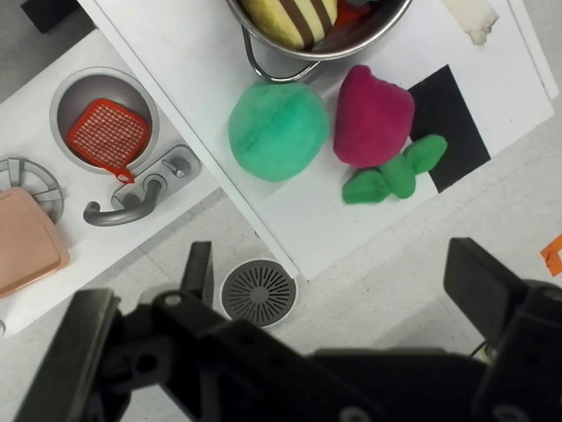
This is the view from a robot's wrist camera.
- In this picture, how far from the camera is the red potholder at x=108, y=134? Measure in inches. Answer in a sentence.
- Looking through the camera, the red potholder at x=108, y=134 is about 26.8 inches away.
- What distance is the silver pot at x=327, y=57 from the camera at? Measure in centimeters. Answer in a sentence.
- Measured from the camera, the silver pot at x=327, y=57 is 26.1 centimeters away.
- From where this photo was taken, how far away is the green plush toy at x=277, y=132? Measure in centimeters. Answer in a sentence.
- The depth of the green plush toy at x=277, y=132 is 26.5 centimeters.
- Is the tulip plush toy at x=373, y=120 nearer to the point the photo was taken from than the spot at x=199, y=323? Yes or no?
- No.
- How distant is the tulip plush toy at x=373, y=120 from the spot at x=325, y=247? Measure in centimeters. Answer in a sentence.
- The estimated distance from the tulip plush toy at x=373, y=120 to the spot at x=325, y=247 is 12.0 centimeters.
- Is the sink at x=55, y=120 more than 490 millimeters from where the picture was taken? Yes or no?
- Yes.
